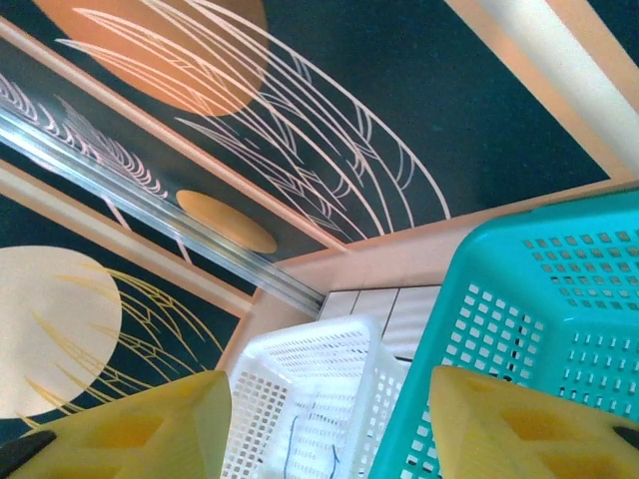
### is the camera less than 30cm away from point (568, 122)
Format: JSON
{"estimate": true}

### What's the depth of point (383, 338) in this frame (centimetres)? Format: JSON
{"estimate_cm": 52.2}

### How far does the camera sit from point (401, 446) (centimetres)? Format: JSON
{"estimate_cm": 27.7}

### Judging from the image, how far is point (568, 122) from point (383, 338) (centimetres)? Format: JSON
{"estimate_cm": 36.6}

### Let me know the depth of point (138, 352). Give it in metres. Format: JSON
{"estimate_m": 0.644}

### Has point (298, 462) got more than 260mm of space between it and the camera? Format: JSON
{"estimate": true}

